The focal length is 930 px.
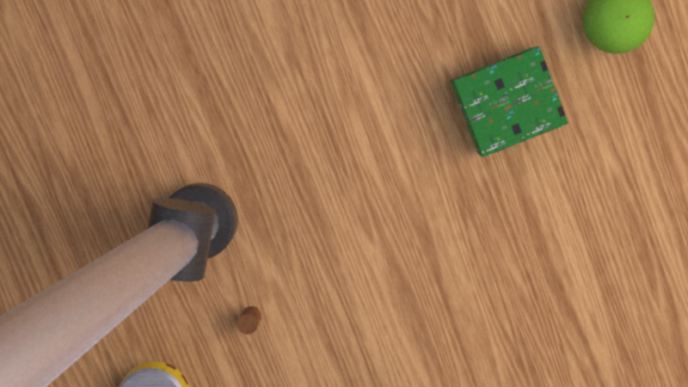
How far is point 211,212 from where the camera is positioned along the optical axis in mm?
953

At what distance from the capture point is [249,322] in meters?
1.080

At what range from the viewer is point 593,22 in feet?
3.313

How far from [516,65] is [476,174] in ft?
0.461

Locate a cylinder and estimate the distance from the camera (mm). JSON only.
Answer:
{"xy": [249, 320], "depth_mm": 1079}

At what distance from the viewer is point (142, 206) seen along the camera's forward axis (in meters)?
1.105

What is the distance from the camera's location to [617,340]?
1.111 metres

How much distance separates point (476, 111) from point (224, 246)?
0.327 metres

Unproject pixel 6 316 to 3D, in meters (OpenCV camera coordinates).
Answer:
(-0.200, 0.073, 0.548)

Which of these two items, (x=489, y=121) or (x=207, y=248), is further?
(x=489, y=121)

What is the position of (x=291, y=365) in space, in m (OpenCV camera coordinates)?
(-0.063, 0.209, 1.125)

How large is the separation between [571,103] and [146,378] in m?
0.593

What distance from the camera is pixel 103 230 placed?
110.9 centimetres

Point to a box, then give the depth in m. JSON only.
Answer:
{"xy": [509, 101], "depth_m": 1.027}

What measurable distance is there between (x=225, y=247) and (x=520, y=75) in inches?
15.28

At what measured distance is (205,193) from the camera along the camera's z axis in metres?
1.065

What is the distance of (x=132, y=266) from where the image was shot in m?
0.737
